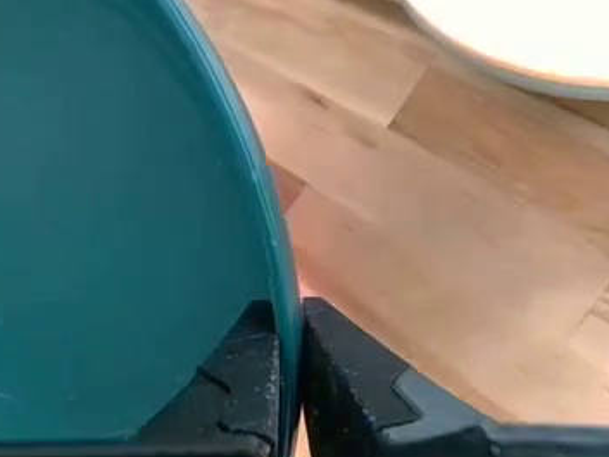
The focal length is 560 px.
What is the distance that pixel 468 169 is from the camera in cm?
27.3

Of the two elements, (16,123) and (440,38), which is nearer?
(16,123)

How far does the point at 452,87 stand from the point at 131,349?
210 mm

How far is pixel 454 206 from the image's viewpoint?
27.1 cm

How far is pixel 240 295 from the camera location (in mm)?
120

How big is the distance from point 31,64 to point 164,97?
0.148 feet

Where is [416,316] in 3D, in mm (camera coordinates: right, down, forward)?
(50, 40, 265)

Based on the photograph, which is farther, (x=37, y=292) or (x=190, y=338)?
(x=37, y=292)

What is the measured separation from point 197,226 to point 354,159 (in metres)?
0.179

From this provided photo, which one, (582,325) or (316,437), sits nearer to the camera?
(316,437)

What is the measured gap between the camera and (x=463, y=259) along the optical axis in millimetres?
264

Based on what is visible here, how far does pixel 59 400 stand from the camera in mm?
155

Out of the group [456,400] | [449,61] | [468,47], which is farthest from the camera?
[449,61]

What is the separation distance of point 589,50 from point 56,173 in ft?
0.560

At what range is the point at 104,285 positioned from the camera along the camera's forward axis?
143mm

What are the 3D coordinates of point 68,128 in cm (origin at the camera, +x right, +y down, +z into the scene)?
(-6.0, -2.6, 13.6)

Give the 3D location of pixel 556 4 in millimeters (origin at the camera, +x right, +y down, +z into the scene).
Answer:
(90, -81, 213)

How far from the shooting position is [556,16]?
20.9 cm

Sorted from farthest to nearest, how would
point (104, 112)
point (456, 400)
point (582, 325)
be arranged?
point (582, 325) > point (104, 112) > point (456, 400)

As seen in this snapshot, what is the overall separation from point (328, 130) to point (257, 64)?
0.211ft

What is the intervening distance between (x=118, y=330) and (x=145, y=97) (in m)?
0.061

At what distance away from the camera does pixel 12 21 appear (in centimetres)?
13.5

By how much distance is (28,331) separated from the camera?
0.157 meters
